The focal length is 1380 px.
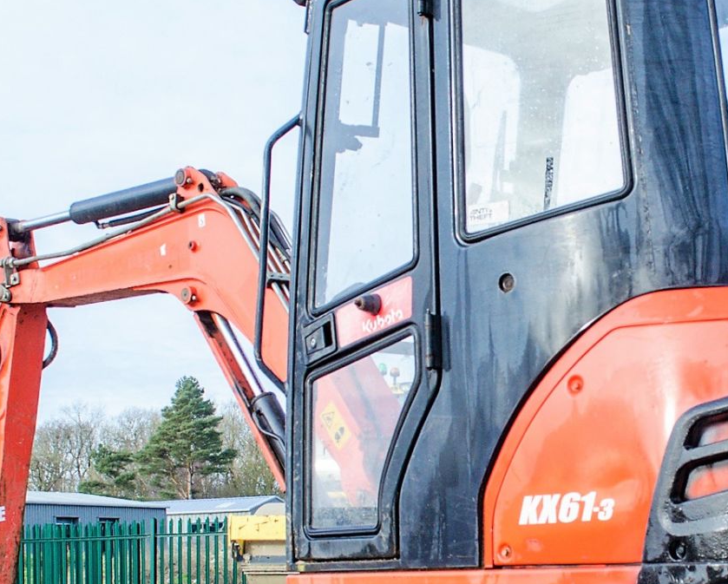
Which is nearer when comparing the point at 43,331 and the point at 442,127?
the point at 442,127

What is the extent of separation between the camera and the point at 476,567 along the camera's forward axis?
3786 millimetres

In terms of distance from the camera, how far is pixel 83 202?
256 inches

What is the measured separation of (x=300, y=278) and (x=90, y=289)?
80.2 inches

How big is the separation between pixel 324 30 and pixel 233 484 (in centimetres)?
5906

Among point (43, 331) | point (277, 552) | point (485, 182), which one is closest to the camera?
point (485, 182)

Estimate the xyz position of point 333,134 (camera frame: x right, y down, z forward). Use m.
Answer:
(-0.10, -0.52, 4.66)

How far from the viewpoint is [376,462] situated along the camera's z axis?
4.21m

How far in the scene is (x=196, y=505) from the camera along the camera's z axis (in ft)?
175

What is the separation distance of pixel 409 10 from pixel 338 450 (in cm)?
140

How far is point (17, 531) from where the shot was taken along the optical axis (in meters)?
6.78

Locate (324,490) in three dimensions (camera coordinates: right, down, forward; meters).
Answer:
(-0.13, 0.64, 4.42)

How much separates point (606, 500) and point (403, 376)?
0.84 metres

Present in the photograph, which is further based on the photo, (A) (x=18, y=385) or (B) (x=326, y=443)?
(A) (x=18, y=385)

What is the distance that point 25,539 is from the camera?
2849 centimetres

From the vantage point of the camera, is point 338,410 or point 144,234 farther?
point 144,234

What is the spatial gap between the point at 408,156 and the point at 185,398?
57.7 meters

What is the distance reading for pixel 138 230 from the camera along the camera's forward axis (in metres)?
6.11

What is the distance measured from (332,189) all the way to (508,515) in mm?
1398

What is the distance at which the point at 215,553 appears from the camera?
25.8 metres

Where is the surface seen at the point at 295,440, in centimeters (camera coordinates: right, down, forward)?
(-22, 49, 453)

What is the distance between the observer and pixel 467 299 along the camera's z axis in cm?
396

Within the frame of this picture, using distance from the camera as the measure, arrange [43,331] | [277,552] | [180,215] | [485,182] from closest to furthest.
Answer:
[485,182] → [180,215] → [43,331] → [277,552]
